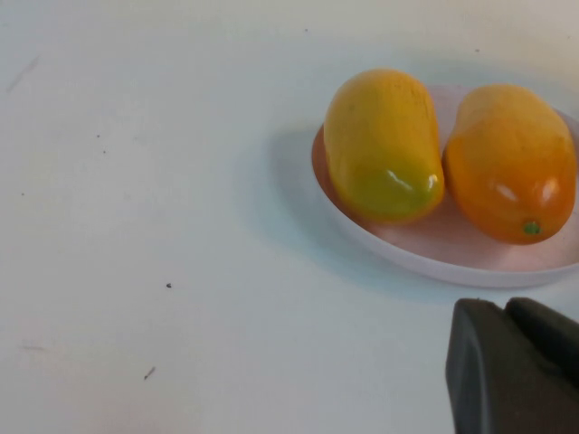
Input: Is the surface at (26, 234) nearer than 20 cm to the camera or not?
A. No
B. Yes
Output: A.
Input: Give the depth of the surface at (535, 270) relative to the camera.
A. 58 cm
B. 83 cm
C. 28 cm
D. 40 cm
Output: C.
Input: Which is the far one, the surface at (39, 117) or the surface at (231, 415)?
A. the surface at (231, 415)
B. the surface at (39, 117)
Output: B.
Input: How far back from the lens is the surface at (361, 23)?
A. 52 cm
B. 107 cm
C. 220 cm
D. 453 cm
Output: A.
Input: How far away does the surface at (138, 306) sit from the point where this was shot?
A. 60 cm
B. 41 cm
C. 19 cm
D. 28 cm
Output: D.
